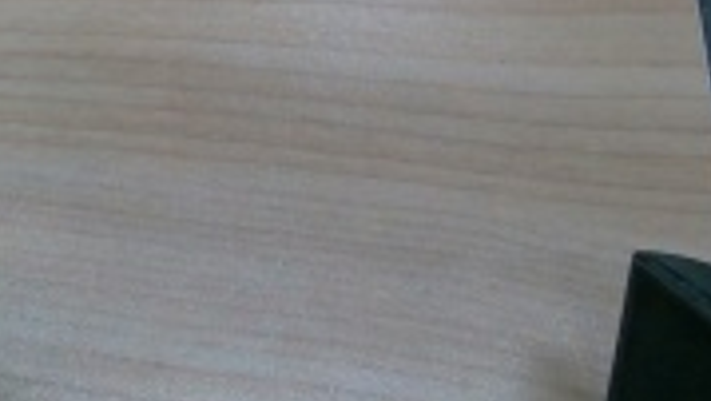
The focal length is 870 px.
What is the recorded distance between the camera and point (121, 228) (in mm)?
111

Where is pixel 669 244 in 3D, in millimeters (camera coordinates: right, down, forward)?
(40, 6, 122)

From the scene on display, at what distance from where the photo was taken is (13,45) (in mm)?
124

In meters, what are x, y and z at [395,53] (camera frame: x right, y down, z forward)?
(0.005, -0.022, 0.133)

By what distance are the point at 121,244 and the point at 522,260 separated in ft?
0.171

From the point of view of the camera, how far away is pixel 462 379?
0.352ft

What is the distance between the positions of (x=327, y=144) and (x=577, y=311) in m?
0.039

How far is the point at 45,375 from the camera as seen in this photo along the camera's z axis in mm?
99

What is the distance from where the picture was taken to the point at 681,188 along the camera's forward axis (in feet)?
0.417

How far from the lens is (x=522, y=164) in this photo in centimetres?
12.5

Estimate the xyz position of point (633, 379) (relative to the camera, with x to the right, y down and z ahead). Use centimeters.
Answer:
(2.6, 1.8, 8.9)

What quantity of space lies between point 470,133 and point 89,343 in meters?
0.061

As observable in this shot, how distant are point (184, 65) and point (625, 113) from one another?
0.209 feet

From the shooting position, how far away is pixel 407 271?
114 mm

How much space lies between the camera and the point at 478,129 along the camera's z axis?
127mm

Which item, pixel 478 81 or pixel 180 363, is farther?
pixel 478 81

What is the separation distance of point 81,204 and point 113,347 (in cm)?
2.1

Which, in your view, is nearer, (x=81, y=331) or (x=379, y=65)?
(x=81, y=331)

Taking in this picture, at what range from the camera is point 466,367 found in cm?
10.8
